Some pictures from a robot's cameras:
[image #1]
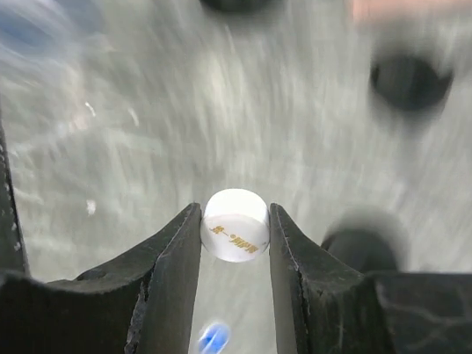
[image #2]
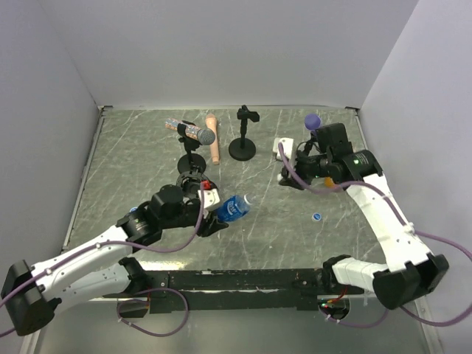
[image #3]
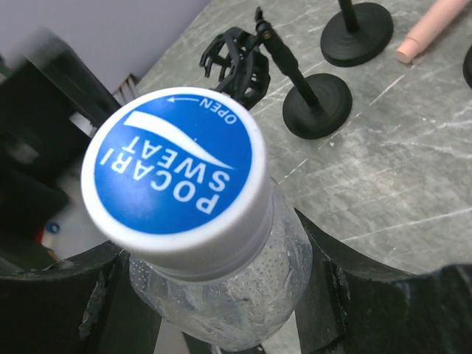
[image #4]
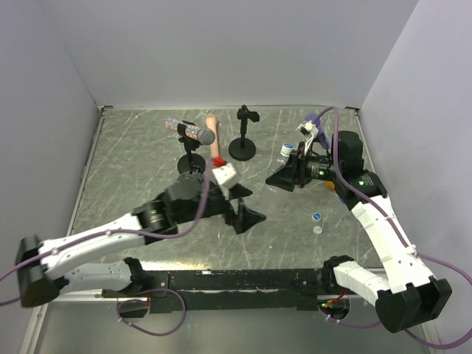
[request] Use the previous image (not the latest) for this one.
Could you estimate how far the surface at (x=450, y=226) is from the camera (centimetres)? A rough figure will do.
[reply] 33 centimetres.
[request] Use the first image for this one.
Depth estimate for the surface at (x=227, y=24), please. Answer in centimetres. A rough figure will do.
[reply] 40 centimetres.
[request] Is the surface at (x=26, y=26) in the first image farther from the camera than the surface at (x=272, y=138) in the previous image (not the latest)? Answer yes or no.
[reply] No.
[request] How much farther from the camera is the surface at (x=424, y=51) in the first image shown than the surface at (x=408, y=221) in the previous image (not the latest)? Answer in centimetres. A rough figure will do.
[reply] 9 centimetres.
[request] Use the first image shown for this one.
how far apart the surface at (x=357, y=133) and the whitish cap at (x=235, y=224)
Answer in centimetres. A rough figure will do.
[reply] 34 centimetres.
